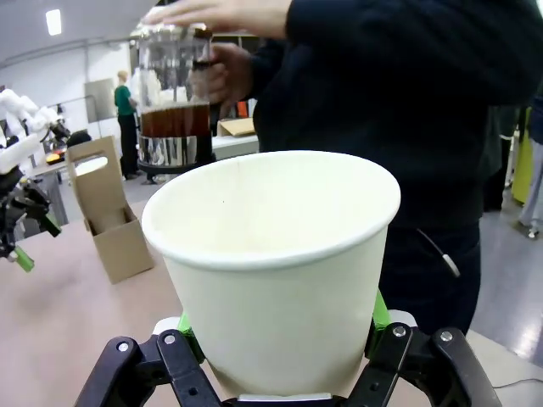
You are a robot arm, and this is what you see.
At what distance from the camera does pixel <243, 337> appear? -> ~8.3 cm
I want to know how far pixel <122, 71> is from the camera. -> ~412.4 cm
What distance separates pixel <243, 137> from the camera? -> ~170.0 cm
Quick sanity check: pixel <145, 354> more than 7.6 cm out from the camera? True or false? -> true
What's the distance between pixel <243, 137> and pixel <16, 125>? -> ~172.4 cm
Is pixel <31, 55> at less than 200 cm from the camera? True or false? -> false
